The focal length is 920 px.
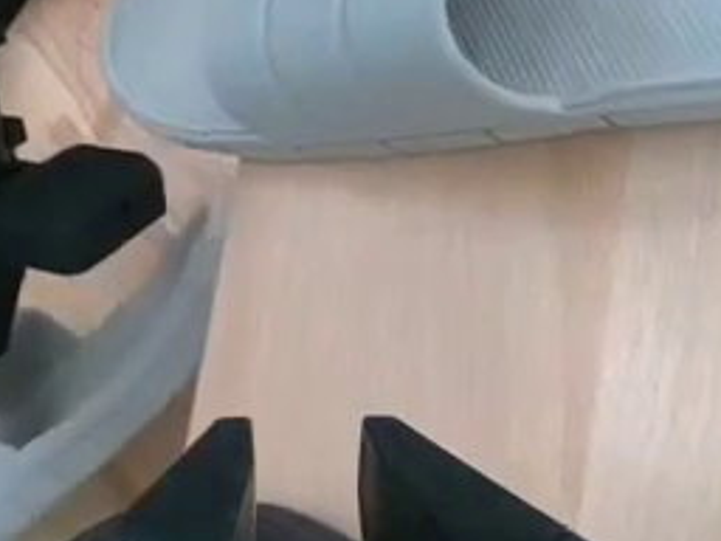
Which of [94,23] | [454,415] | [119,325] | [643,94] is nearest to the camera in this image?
[643,94]

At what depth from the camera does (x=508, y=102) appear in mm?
190

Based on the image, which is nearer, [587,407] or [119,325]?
[587,407]

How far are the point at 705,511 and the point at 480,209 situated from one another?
0.083 m

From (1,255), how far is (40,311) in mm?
113

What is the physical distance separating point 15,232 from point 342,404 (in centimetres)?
13.6

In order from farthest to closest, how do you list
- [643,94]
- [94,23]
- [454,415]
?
[94,23], [454,415], [643,94]

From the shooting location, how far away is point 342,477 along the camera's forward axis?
0.752 ft

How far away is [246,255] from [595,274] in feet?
0.305

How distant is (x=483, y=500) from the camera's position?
8.3cm

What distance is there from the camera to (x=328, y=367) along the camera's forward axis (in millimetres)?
238

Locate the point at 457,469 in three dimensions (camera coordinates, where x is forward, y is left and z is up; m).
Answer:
(0.090, -0.009, -0.019)

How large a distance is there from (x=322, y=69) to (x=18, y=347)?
25.8 centimetres

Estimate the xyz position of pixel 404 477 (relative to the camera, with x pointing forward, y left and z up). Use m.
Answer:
(0.088, -0.004, -0.020)

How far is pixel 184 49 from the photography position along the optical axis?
0.757 ft

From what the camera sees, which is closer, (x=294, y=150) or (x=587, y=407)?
(x=587, y=407)

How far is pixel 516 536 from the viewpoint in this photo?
7.6cm

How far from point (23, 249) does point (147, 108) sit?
0.084m

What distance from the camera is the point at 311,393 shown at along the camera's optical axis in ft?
0.779

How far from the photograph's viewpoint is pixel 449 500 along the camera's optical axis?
83 millimetres

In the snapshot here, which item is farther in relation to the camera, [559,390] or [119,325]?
[119,325]

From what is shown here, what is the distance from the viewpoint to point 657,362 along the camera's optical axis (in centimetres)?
20.6

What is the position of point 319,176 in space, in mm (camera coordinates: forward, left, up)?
(249, 12, 25)
